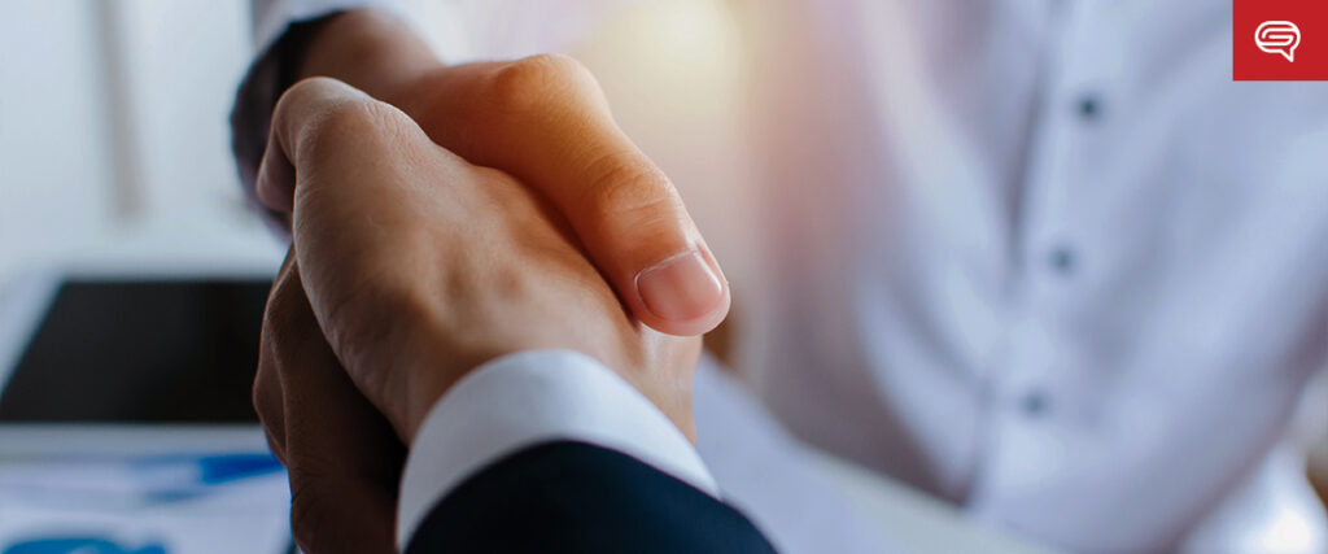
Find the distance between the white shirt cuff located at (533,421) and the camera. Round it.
12 in
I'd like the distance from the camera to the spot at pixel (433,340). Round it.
13 in
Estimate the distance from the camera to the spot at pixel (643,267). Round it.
15 in
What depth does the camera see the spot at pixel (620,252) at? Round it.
15 in
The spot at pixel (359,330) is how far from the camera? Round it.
13 in
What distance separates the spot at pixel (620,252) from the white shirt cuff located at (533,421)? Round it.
4 in
